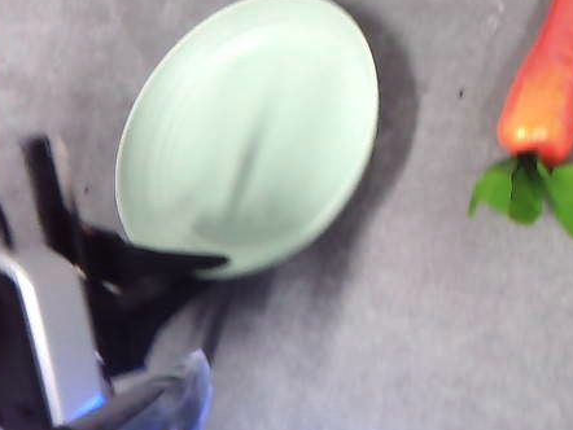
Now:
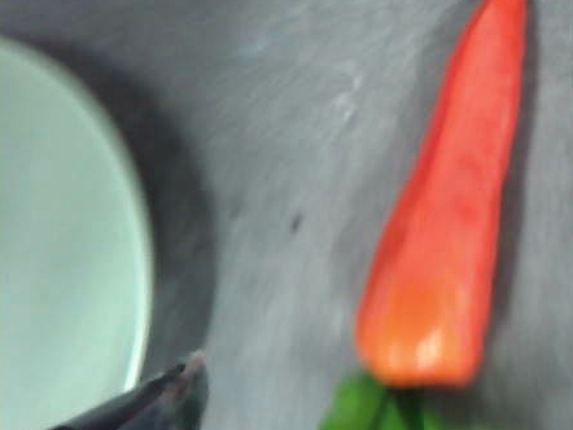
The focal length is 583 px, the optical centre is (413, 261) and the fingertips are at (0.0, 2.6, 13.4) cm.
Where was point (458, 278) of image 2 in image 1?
[559, 93]
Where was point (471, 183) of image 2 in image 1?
[569, 43]
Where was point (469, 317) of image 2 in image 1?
[565, 113]
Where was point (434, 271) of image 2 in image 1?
[545, 89]
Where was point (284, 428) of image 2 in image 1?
[452, 207]
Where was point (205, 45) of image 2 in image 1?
out of view
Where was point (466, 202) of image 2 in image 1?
[566, 53]
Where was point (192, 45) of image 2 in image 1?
out of view
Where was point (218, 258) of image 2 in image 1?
[415, 116]
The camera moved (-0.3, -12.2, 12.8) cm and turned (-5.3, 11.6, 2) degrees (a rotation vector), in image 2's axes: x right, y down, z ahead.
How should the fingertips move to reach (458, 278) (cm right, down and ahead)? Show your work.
Match in image 1: (559, 93)
Lens distortion: small
Corrected for the turn = (559, 93) rotated by (5.3, -11.6, -2) degrees = (434, 35)
Shift in y = 35 − 278 = -243 px
Pixels from centre = 35 − 261 = -226 px
Depth = (focal length × move down − pixels from centre × move ahead) / shift = (583 × (-12.2) − (-226) × 12.8) / (-243) = (-7112.6 − (-2892.8)) / (-243) = -4219.8 / (-243) = 17.4 cm
Right of the camera = (x − centre x) × depth / focal length = (458 − 413) × 17.4 / 583 = 1.3 cm
Down from the camera = (y − centre y) × depth / focal length = (278 − 261) × 17.4 / 583 = 0.5 cm
Offset = (right, down, depth) − fingertips = (1.3, 0.5, 17.4) − (0.0, 2.6, 13.4) = (1.3, -2.1, 4.0) cm
Is that point where the fingertips would close? no
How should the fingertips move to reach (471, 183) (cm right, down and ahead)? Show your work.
Match in image 1: (569, 43)
Lens distortion: small
Corrected for the turn = (569, 43) rotated by (5.3, -11.6, -2) degrees = (442, -16)
Shift in y = -16 − 183 = -199 px
Pixels from centre = -16 − 261 = -277 px
Depth = (focal length × move down − pixels from centre × move ahead) / shift = (583 × (-12.2) − (-277) × 12.8) / (-199) = (-7112.6 − (-3545.6)) / (-199) = -3567 / (-199) = 17.9 cm
Right of the camera = (x − centre x) × depth / focal length = (471 − 413) × 17.9 / 583 = 1.8 cm
Down from the camera = (y − centre y) × depth / focal length = (183 − 261) × 17.9 / 583 = -2.4 cm
Offset = (right, down, depth) − fingertips = (1.8, -2.4, 17.9) − (0.0, 2.6, 13.4) = (1.8, -5.0, 4.5) cm
Is that point where the fingertips would close? no
